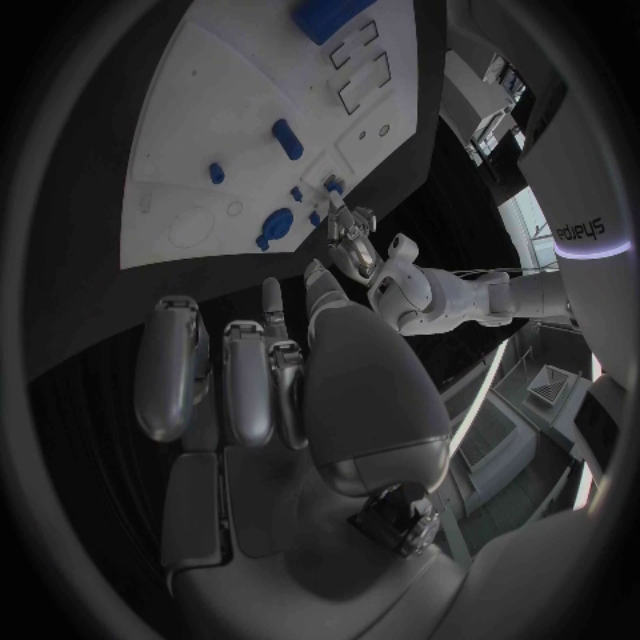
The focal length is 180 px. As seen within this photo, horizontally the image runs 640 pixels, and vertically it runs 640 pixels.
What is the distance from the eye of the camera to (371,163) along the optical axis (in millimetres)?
298

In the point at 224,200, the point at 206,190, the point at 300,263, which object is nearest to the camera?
the point at 206,190

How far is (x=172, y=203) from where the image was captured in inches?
5.54

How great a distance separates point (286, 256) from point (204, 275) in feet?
0.751

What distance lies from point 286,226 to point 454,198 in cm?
151.5

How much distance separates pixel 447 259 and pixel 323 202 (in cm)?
136.1

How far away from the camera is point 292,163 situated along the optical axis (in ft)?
0.681

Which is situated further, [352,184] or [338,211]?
[352,184]

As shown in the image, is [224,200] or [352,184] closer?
[224,200]

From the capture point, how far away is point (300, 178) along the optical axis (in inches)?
9.54

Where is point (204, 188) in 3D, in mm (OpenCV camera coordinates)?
(-114, -108, 145)

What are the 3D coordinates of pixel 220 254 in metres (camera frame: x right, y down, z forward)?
(-0.161, -0.090, 0.273)

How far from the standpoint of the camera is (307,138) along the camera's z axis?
18.2 centimetres

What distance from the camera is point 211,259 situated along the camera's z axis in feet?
0.898

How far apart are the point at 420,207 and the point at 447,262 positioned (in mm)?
410

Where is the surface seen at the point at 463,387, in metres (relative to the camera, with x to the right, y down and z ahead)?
(2.140, 0.787, 1.999)

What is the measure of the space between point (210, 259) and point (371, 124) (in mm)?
311

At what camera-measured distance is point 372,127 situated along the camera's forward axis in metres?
0.204

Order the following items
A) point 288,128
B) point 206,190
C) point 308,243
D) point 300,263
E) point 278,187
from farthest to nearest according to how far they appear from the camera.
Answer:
1. point 300,263
2. point 308,243
3. point 278,187
4. point 206,190
5. point 288,128

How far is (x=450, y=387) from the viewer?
2158 mm

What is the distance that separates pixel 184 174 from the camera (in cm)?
11.6

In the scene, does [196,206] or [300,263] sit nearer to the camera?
[196,206]

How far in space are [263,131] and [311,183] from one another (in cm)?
13.5
